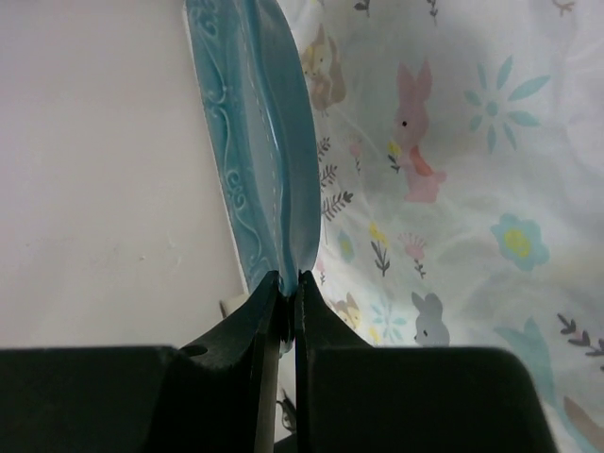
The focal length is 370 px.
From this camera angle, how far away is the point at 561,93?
13.1 cm

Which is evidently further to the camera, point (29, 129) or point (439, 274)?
point (29, 129)

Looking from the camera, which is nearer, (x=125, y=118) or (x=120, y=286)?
(x=125, y=118)

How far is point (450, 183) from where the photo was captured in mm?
191

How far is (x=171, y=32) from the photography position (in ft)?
2.198

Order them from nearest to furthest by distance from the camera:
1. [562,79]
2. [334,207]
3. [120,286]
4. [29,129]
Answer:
[562,79]
[334,207]
[29,129]
[120,286]

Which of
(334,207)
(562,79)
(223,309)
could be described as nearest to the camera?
(562,79)

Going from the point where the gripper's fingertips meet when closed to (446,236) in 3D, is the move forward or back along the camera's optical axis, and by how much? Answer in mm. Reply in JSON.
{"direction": "forward", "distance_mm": 55}

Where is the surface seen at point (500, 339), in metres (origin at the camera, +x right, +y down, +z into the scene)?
(0.100, 0.056, 0.188)

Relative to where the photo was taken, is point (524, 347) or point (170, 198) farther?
point (170, 198)

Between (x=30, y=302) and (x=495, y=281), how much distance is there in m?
0.779

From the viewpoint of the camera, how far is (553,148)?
0.455 ft

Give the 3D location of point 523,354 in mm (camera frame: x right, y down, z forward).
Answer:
(105, 60, 177)

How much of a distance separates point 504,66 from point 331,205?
0.614ft

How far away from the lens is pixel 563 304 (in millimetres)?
152

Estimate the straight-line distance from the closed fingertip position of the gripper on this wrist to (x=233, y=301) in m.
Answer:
0.376

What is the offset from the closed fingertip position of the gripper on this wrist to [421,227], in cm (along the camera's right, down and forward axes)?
(7.5, -2.0, 7.2)

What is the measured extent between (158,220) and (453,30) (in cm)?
67.1

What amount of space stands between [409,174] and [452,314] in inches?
3.38

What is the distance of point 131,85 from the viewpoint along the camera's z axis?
2.179 feet

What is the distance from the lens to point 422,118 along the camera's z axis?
19.6cm

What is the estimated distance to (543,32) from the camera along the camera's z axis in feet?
0.433

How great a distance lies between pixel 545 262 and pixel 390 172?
4.15 inches

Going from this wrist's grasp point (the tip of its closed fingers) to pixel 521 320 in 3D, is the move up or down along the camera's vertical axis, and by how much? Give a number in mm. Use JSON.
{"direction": "down", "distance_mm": 23}

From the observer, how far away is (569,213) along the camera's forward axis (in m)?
0.140

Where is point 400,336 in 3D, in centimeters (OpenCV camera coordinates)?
(7.1, 7.9, 27.4)

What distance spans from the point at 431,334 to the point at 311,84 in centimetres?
20.5
